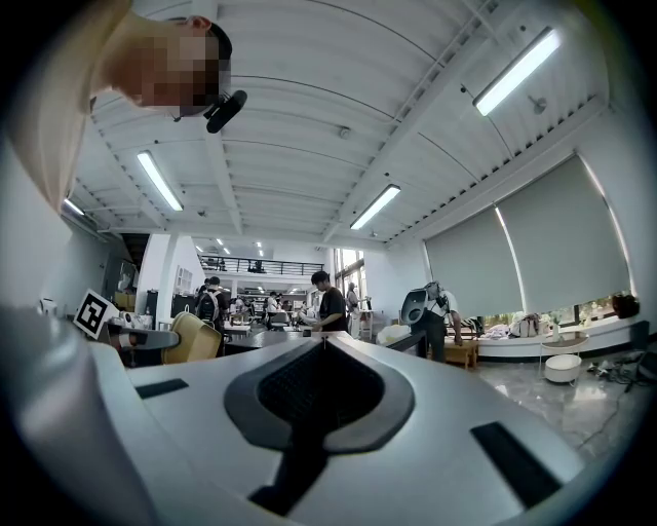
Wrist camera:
Pixel (241, 260) is at a depth of 4.26 m.
The distance from pixel (206, 200) to pixel (241, 260) is 2.26 m.
The camera is separated from pixel (199, 255) by 4.09 m.
In terms of distance to the camera, between pixel (305, 140) and pixel (206, 200) the larger belongs to pixel (206, 200).
Comparing pixel (316, 215) and pixel (231, 201), the more distant object is pixel (316, 215).
The image puts pixel (428, 282) at a depth of 3.07 m.
